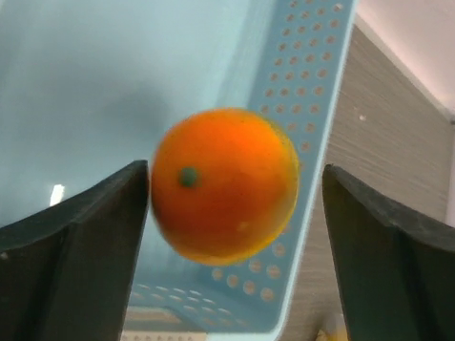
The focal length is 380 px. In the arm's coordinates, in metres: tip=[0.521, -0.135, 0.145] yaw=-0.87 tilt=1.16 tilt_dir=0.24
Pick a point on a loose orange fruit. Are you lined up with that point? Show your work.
Loose orange fruit: at (223, 184)
Where the gripper would land if lowered vertically: (234, 170)
Error right in the image ≈ -0.017 m
Error up in the image ≈ -0.004 m
Image right, in the arm's axes = (cos(yaw), sin(yaw)) = (cos(-0.87), sin(-0.87)) = (0.645, -0.764)
Image up, in the arm's axes = (-sin(yaw), cos(yaw)) = (0.764, 0.645)
Move = error right × image right + error up × image up = -0.017 × (0.645, -0.764) + (-0.004) × (0.764, 0.645) = (-0.014, 0.010) m
Goal = tip + move = (0.521, -0.135) + (-0.014, 0.010) = (0.507, -0.125) m
Length of the move = √((-0.014)² + 0.010²) = 0.017 m
Lined up (within 0.02 m)? 0.017 < 0.02, so yes
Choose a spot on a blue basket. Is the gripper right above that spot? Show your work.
Blue basket: at (317, 40)
Where the gripper would land if lowered vertically: (234, 170)
Error right in the image ≈ 0.148 m
Error up in the image ≈ 0.101 m
Image right, in the arm's axes = (cos(yaw), sin(yaw)) = (cos(-0.87), sin(-0.87)) = (0.645, -0.764)
Image up, in the arm's axes = (-sin(yaw), cos(yaw)) = (0.764, 0.645)
Move = error right × image right + error up × image up = 0.148 × (0.645, -0.764) + 0.101 × (0.764, 0.645) = (0.173, -0.048) m
Goal = tip + move = (0.521, -0.135) + (0.173, -0.048) = (0.694, -0.183) m
Length of the move = √(0.173² + (-0.048)²) = 0.180 m
Lined up (within 0.02 m)? 0.180 ≥ 0.02, so no
